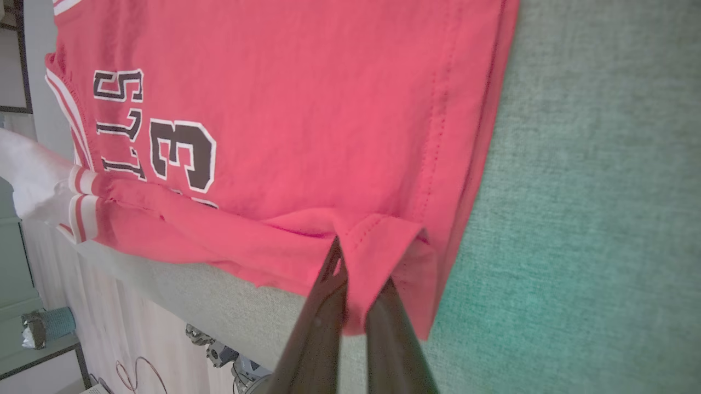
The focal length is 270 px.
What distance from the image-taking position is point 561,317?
10.0 cm

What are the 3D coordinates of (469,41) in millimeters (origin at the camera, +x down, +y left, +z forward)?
(-61, -40, 90)

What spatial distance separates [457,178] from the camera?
10.3cm

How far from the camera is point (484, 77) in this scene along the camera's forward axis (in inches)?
3.58

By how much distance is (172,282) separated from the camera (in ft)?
0.858

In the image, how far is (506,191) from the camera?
98mm

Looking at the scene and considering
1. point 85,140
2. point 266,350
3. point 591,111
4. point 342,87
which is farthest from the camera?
point 85,140

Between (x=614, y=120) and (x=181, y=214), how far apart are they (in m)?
0.222

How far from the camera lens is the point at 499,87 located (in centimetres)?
9.1

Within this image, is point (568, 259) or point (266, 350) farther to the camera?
point (266, 350)

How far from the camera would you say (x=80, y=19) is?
0.215m

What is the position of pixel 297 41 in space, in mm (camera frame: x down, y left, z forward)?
(-81, 25, 122)

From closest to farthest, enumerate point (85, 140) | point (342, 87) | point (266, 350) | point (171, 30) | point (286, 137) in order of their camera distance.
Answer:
point (342, 87), point (286, 137), point (171, 30), point (266, 350), point (85, 140)

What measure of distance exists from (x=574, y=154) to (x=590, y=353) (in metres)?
0.075

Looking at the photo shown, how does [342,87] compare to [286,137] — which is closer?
[342,87]

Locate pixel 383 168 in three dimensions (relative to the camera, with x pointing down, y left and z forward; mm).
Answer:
(-22, -14, 114)

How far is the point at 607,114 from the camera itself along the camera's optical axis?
8.0 cm

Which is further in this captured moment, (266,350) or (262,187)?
(266,350)

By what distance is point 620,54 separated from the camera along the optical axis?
75 mm

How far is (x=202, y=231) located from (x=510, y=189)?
16.9 centimetres

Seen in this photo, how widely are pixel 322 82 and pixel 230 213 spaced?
3.81 inches

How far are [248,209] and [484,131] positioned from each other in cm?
12.9

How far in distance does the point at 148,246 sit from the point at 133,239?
2.2cm
